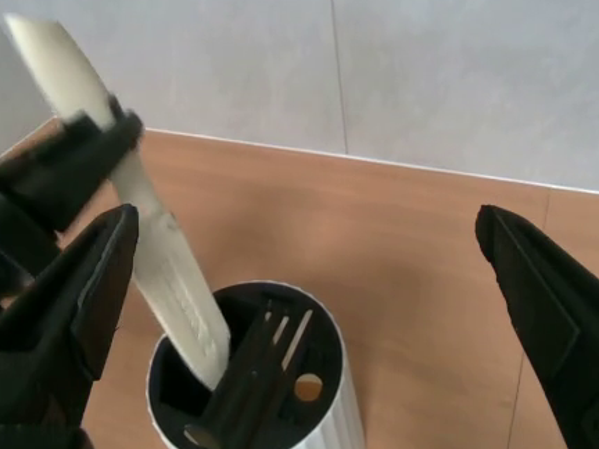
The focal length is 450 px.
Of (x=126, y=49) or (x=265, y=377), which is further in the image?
(x=126, y=49)

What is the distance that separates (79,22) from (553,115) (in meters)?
0.848

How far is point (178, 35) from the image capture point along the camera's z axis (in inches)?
31.05

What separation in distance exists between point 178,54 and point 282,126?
23.2 cm

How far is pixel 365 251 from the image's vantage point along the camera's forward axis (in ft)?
2.180

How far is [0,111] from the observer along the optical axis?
3.292 ft

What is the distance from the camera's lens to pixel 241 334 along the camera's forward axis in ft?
1.184

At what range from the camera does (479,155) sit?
2.341 ft

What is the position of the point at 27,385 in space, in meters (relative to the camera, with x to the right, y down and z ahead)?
(-0.040, 0.024, 0.064)

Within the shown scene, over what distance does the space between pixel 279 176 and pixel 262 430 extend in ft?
1.901

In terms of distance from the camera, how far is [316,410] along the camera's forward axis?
0.975 feet

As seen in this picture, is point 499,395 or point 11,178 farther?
point 499,395

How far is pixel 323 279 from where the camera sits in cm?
63.9

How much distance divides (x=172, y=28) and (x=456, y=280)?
2.054ft

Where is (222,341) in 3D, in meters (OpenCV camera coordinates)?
(-0.056, 0.085, 0.324)

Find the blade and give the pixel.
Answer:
[161,280]

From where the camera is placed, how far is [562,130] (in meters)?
0.637

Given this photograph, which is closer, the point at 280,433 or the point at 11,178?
the point at 11,178
